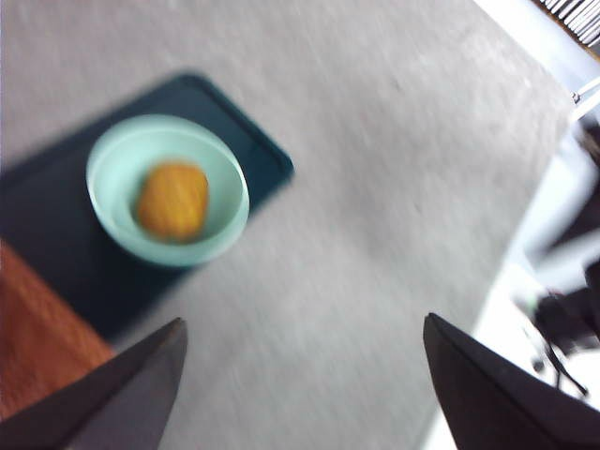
Suppose a life-size photo of the golden-brown oval fruit is scaled to the real-world size of the teal bowl seen at <141, 142>. Does it get enlarged?
Answer: yes
If a robot planned a grasp for the teal bowl seen at <141, 142> assuming it was the size of the golden-brown oval fruit, would it underestimate or overestimate the object's width?
Answer: underestimate
